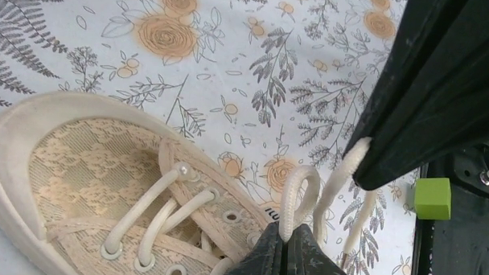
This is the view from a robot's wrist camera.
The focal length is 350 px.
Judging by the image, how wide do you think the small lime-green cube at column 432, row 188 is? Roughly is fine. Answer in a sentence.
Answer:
I'd put it at 3 centimeters.
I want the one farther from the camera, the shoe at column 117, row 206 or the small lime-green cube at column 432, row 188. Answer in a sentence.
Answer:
The small lime-green cube is more distant.
